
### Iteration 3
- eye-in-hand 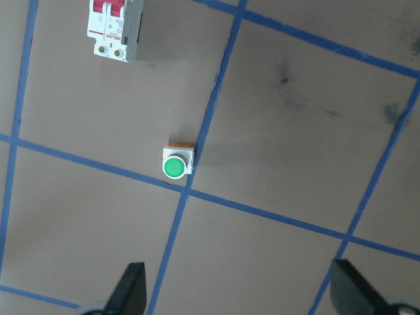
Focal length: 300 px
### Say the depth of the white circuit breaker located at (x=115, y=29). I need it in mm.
~312 millimeters


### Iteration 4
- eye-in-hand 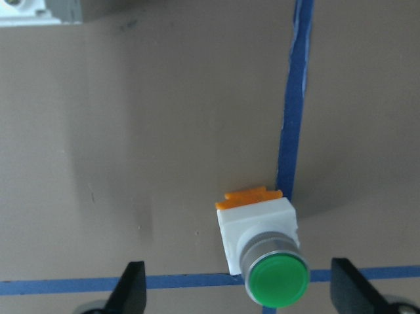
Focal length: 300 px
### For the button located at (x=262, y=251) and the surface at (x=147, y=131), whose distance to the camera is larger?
The surface at (x=147, y=131)

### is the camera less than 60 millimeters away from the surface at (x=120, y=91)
No

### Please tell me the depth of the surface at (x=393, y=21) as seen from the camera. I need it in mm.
~156 millimeters


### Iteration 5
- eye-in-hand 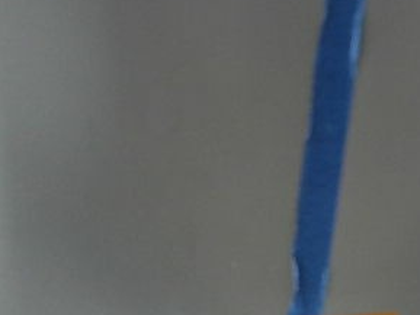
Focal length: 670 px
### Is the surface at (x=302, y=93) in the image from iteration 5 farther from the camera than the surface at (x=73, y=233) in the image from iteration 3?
No

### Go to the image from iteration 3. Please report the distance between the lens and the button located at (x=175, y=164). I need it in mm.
~346 millimeters

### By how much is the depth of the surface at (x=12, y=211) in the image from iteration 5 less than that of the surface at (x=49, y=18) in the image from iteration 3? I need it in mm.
187 millimeters

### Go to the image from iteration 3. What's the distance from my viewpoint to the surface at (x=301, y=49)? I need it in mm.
~371 millimeters

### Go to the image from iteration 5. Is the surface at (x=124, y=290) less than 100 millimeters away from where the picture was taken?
No

